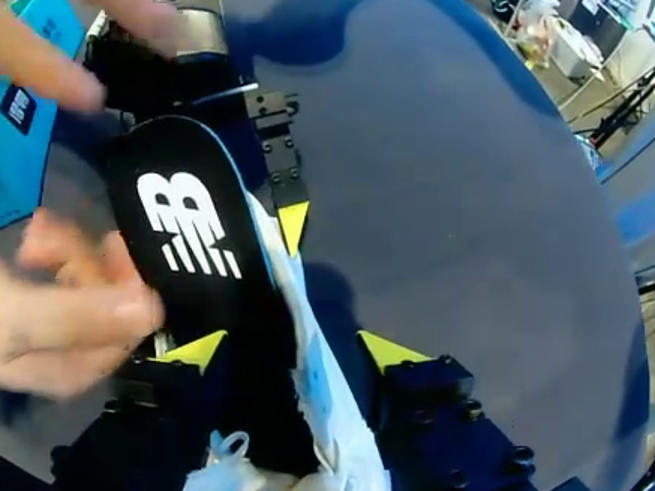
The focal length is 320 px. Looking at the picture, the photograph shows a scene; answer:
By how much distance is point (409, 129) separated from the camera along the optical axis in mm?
282

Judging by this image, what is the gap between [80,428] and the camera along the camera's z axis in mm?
182

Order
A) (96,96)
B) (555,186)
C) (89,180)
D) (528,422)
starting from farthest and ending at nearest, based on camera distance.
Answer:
(555,186) → (89,180) → (528,422) → (96,96)

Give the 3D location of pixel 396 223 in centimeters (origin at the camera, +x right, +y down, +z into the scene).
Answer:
(5.6, -1.7, 25.4)

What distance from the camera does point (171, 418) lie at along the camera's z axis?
0.067 metres

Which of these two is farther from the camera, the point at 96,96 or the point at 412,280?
the point at 412,280

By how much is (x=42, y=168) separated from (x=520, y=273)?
0.511 metres

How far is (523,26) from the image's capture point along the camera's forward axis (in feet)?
4.535

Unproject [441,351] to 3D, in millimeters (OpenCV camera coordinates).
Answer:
(89, 83, 226)

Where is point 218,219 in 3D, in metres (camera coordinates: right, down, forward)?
(-0.046, -0.011, 0.129)

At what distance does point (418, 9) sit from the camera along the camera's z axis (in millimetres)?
351

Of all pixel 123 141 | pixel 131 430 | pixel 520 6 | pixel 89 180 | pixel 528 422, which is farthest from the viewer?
pixel 520 6

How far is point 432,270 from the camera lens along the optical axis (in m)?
0.244

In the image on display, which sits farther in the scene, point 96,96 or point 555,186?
point 555,186

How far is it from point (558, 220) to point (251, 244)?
11.87 inches

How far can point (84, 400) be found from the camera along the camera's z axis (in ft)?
0.628

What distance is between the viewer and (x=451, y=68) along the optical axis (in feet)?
1.030

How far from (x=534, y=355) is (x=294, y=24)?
17.54 inches

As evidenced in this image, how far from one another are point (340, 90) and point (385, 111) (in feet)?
0.167

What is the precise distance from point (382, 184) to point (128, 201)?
0.656 ft

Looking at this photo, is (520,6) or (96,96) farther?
(520,6)

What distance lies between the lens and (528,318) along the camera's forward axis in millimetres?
235

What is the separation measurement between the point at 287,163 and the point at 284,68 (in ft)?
0.582
